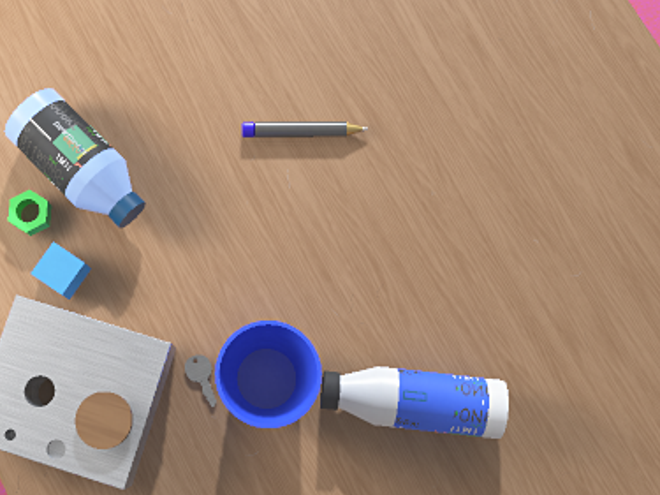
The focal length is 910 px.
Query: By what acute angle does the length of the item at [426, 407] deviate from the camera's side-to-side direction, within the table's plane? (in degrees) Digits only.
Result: 5
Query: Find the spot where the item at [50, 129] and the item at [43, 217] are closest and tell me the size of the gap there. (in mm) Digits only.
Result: 15
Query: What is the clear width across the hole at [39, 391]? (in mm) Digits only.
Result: 24
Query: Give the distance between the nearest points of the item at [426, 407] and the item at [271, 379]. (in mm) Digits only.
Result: 13
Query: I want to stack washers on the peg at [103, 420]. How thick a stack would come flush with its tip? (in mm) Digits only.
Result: 9
